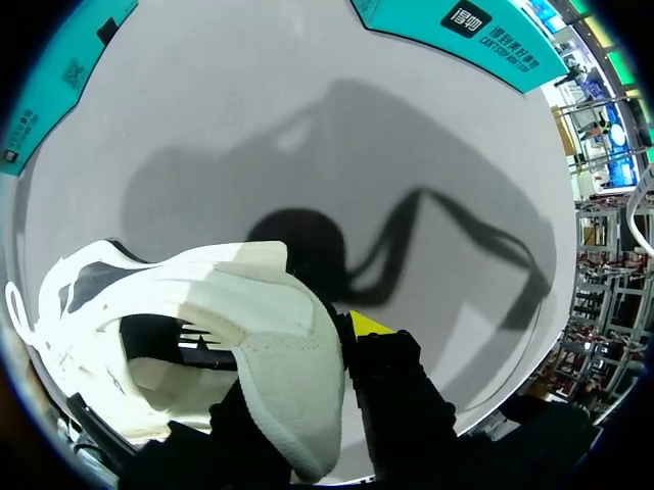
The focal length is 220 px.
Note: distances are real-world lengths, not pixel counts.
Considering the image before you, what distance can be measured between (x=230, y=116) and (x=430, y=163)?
17.2 cm

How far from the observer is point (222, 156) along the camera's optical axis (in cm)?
13.6

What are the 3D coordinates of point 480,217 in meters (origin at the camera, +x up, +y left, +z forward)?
(0.017, -0.154, 0.185)

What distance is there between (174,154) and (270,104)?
0.281 feet

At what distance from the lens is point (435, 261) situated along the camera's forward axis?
172 mm

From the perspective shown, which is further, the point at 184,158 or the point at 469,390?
the point at 469,390

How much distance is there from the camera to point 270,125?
143 millimetres

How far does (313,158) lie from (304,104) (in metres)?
0.048

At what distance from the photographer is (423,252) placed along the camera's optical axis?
0.555 feet

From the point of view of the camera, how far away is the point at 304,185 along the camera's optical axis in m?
0.149

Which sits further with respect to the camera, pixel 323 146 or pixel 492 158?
pixel 492 158

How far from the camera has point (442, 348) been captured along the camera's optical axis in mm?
177

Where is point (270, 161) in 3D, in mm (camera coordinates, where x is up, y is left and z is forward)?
(52, 43, 144)

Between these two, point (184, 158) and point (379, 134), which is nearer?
point (184, 158)

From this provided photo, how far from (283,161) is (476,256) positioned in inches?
7.85

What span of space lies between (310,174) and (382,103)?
0.095 meters

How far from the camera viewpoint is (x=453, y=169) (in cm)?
17.7

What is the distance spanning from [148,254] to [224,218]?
74 mm

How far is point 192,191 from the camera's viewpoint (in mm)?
132

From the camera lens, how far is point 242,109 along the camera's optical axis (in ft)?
0.453

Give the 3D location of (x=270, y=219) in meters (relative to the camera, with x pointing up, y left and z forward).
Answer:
(0.010, 0.042, 0.144)
